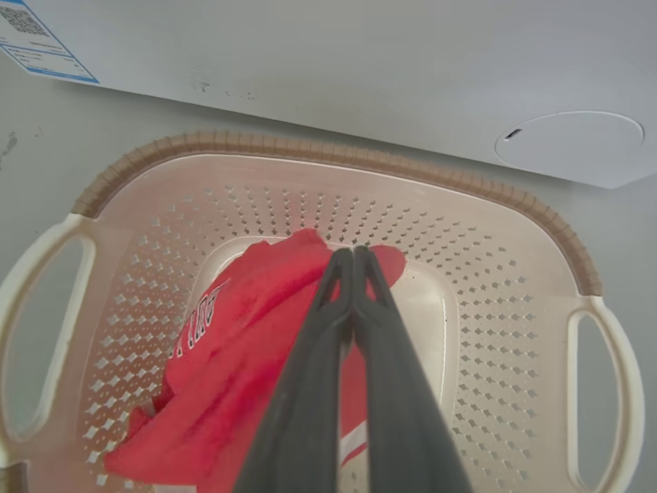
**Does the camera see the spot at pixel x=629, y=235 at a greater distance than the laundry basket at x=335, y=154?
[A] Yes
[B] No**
[A] Yes

